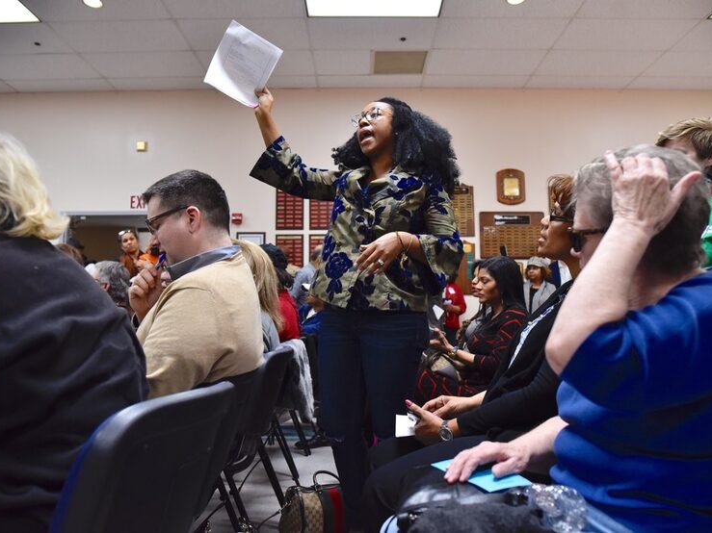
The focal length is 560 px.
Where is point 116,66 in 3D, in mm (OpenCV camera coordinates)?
(-2462, -2052, 5777)

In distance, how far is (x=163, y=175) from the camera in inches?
244

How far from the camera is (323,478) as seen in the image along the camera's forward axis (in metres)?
3.16

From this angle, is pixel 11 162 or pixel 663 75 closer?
pixel 11 162

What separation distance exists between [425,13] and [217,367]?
4204mm

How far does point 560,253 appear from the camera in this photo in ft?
5.51

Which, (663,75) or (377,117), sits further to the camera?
(663,75)

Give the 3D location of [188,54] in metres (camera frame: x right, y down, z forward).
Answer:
(-1.64, -2.08, 5.51)

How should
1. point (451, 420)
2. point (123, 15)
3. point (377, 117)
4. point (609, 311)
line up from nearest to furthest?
point (609, 311) → point (451, 420) → point (377, 117) → point (123, 15)

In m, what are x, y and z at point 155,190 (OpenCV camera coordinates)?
(-0.64, -0.24, 1.81)

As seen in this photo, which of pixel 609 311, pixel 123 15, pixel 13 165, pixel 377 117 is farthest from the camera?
pixel 123 15

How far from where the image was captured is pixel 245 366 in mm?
1586

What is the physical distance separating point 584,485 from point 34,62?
6.47 metres

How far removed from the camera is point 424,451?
1.41 meters

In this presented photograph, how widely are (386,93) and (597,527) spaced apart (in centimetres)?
607

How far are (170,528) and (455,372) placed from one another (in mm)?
1579

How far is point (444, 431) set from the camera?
61.6 inches

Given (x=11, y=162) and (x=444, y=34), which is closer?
(x=11, y=162)

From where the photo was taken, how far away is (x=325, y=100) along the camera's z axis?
6323 mm

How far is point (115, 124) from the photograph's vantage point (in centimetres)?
639

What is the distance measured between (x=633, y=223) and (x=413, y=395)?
110 centimetres

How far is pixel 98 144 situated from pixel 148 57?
1.39 metres

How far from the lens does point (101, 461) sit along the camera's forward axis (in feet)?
2.48
